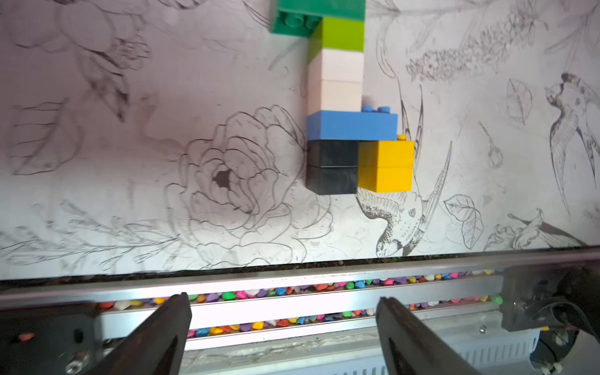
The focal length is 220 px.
closest to lens, pixel (91,187) or pixel (348,222): pixel (91,187)
range to pixel (187,198) (cm): 17.1
measured depth of pixel (279,19) (cm): 15.5
Euclidean pixel (116,323)–pixel (453,100) (cm): 35.1
Euclidean pixel (348,222)–pixel (91,187) (cm): 20.8
